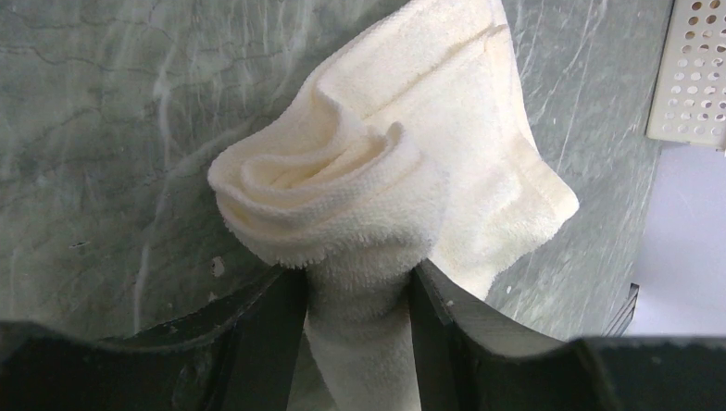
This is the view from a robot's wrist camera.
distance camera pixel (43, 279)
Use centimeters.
10.0 centimeters
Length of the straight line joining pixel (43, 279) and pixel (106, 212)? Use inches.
0.8 inches
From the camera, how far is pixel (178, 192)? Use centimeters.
11.8 centimeters
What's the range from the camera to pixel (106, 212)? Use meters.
0.106 meters
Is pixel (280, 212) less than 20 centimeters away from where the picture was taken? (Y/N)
Y
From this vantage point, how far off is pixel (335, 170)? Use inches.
4.6 inches
